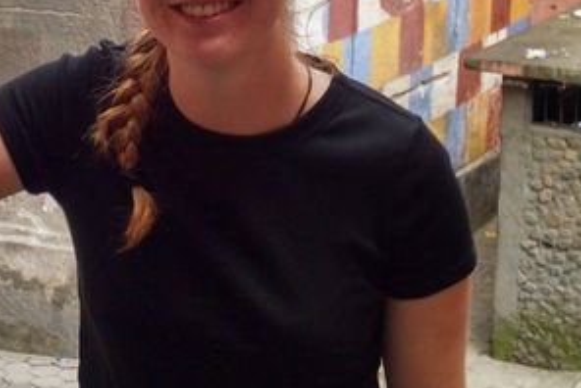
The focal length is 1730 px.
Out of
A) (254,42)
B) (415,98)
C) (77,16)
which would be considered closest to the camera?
(254,42)

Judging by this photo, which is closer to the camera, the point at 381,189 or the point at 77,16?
the point at 381,189

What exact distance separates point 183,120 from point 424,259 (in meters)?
0.34

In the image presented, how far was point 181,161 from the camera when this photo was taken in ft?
6.87

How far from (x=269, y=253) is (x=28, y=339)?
18.2 ft

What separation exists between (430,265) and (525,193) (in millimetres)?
5670

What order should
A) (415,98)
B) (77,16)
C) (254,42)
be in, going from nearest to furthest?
1. (254,42)
2. (77,16)
3. (415,98)

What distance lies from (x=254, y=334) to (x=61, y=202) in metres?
0.33

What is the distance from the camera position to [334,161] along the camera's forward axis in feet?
6.81

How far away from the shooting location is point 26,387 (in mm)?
7082

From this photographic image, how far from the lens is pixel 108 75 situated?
2183 mm

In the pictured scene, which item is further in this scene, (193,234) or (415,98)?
(415,98)

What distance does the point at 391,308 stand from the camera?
2127mm

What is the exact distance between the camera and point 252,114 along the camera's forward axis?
209 centimetres

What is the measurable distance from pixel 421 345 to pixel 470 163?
7.61 metres

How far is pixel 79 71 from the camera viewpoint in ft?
7.22

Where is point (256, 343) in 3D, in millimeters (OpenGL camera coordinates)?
(-40, -177, -2041)

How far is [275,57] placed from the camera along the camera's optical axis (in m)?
2.09

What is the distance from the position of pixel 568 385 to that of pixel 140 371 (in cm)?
568

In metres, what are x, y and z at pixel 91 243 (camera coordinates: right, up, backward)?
(-0.24, -0.06, -2.12)

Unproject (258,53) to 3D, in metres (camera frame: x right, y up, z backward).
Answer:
(-0.04, 0.17, -2.06)

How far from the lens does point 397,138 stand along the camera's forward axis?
2096 millimetres

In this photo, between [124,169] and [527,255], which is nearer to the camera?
[124,169]
